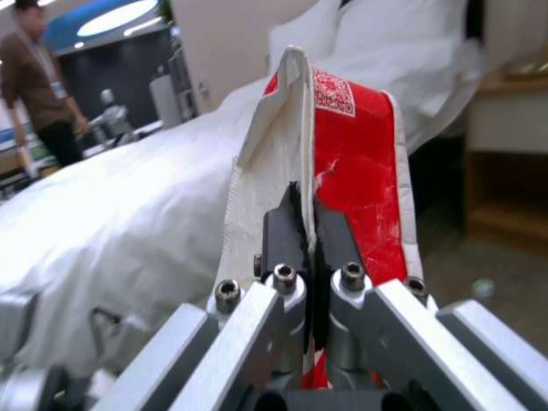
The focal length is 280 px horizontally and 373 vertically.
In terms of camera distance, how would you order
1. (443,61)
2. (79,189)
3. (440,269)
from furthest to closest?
(440,269), (443,61), (79,189)

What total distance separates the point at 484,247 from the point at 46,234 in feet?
4.232

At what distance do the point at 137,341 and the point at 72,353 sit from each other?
0.099 metres

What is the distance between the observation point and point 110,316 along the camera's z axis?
48.9 centimetres

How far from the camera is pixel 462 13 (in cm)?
108.9

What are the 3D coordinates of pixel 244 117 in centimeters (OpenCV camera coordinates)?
(-9.8, -22.2, 94.5)

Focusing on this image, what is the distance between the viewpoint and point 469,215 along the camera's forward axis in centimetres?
108.0

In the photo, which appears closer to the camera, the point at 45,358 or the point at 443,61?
the point at 45,358

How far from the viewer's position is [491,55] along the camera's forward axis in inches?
47.95

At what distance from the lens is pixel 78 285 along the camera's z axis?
0.465m

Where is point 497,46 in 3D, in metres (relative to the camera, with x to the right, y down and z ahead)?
(0.957, -0.511, 1.198)

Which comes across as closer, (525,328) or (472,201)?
(525,328)

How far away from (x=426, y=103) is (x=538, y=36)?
65.1 centimetres

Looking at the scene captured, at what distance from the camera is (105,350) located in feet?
1.615

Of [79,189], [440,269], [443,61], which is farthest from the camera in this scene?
[440,269]

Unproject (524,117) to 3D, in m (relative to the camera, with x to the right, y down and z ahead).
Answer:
(0.769, -0.202, 0.860)

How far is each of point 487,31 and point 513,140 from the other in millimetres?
505

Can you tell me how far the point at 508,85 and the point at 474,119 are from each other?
124 millimetres

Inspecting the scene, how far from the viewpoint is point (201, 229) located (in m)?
0.557

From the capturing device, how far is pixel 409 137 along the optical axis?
86.3cm

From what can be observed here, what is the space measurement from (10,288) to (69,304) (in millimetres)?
85

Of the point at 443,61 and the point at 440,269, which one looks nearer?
the point at 443,61

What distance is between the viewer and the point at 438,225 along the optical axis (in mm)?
1197
